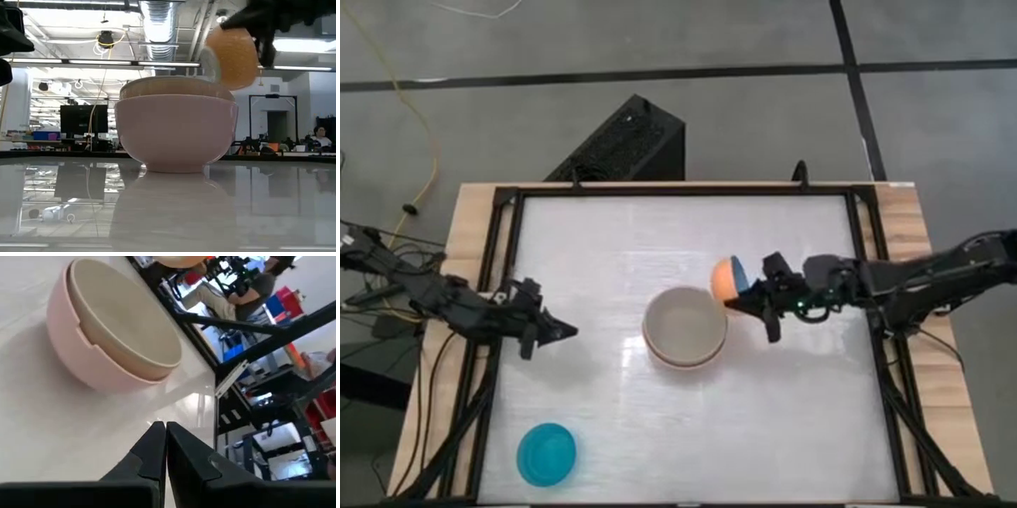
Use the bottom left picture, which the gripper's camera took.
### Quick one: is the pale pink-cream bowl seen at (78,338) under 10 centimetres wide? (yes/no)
no

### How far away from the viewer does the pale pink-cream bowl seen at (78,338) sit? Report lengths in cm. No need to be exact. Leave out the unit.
23

